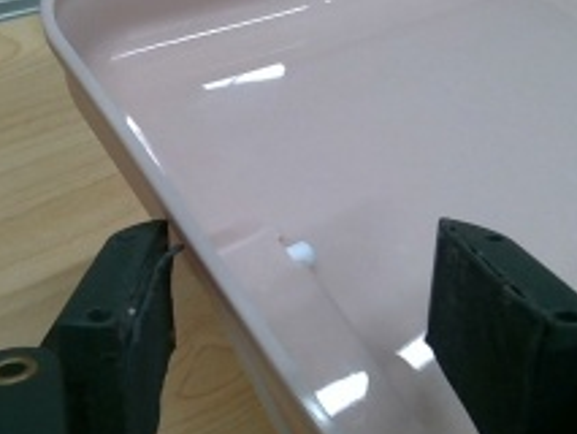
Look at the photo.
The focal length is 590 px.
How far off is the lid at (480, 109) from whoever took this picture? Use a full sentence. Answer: The depth of the lid at (480, 109) is 19 centimeters.
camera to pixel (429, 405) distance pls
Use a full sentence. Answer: The scene depth at pixel (429, 405) is 12 centimeters.
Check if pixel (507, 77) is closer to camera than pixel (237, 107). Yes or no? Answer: no
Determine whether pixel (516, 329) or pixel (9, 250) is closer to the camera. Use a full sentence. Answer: Of pixel (516, 329) and pixel (9, 250), the camera is closer to pixel (516, 329).
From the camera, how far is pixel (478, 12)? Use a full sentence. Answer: The scene depth at pixel (478, 12) is 21 centimeters.
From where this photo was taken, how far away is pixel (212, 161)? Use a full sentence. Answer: From where the picture was taken, pixel (212, 161) is about 16 centimeters away.
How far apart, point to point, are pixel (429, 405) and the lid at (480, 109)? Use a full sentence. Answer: As the crow flies, pixel (429, 405) to the lid at (480, 109) is 10 centimeters.
